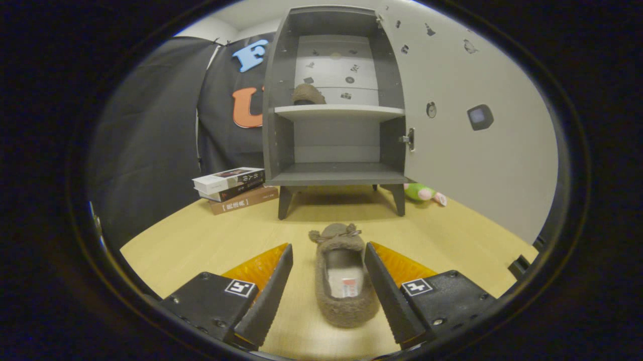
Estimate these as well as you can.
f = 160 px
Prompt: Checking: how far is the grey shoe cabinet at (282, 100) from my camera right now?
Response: 0.434 meters.

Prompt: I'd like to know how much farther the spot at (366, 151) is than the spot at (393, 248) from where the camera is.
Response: 0.350 meters.

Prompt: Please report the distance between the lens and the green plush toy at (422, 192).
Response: 0.474 meters.

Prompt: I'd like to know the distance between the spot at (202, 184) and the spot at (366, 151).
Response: 0.636 meters.

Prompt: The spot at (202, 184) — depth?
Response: 0.415 meters.

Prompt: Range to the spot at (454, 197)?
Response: 0.211 meters.

